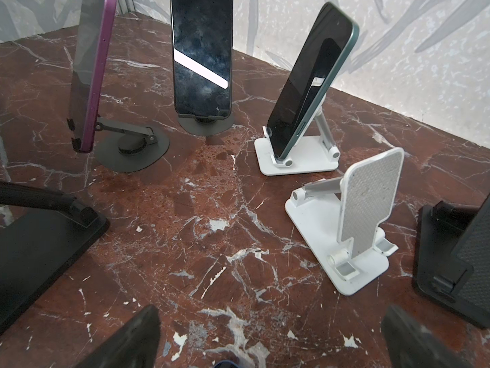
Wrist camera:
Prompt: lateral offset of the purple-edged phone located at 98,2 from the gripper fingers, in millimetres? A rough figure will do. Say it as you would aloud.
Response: Left one hundred forty-two millimetres.

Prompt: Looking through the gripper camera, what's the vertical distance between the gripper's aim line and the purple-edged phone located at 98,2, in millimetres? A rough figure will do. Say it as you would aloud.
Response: Up one hundred twenty-nine millimetres.

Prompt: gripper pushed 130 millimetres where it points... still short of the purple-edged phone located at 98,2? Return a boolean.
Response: True

